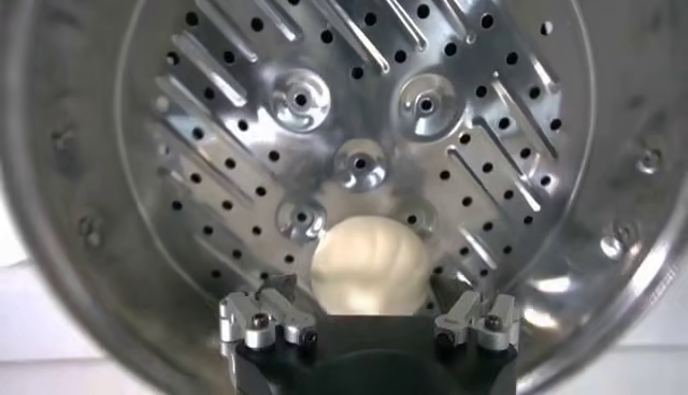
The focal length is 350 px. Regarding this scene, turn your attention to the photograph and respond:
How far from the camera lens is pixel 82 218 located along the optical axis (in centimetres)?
17.1

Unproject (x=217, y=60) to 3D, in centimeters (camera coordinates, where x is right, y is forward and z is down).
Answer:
(-7.1, 19.0, -7.5)

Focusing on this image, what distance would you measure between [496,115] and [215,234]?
190mm

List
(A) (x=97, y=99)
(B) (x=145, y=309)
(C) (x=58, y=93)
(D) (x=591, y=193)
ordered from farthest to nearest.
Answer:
(D) (x=591, y=193) > (B) (x=145, y=309) > (A) (x=97, y=99) > (C) (x=58, y=93)

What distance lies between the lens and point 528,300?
22.6 centimetres

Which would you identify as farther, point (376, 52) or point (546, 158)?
point (546, 158)

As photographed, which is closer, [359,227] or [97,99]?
[97,99]

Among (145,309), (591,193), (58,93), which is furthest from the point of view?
(591,193)

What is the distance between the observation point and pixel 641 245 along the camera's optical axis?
0.180 m

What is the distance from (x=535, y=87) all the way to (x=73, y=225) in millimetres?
255

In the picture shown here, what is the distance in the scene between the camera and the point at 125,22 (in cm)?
16.7

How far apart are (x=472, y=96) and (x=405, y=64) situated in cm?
4.3

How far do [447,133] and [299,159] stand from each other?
0.297ft

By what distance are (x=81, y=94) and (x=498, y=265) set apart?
0.854 ft

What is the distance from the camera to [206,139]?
0.205m

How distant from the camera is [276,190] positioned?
8.62 inches

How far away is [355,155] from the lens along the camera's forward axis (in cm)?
21.3

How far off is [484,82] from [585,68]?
5.7 centimetres

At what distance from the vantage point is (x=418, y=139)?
211 millimetres

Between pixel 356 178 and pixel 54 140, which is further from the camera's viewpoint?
pixel 356 178

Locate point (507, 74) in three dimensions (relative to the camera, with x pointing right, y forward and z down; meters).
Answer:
(0.092, 0.201, -0.071)

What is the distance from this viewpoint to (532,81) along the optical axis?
202 millimetres

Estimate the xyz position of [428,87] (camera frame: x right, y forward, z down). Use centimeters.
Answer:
(4.6, 20.0, -6.4)
